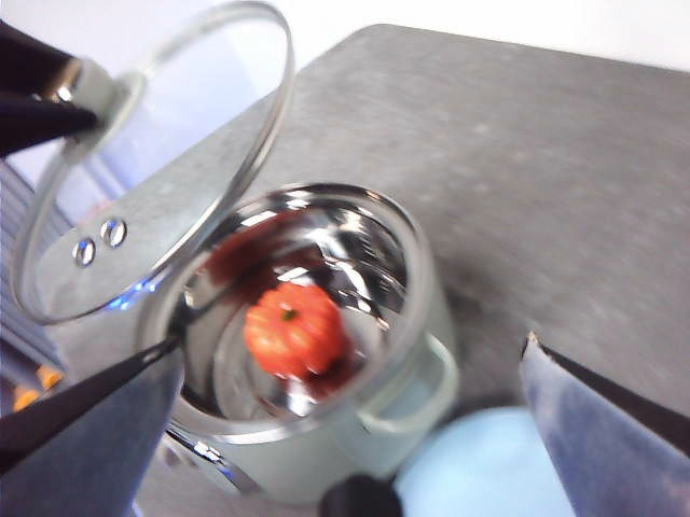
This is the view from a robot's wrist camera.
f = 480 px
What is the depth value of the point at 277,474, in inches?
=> 2.6 inches.
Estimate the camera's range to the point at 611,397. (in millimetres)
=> 78 millimetres.
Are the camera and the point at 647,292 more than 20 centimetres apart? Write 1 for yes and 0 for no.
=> 1
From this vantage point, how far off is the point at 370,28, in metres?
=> 0.963 metres.
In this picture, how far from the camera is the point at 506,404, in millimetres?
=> 400 millimetres.
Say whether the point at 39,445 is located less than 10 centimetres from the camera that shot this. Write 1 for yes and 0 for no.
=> 1
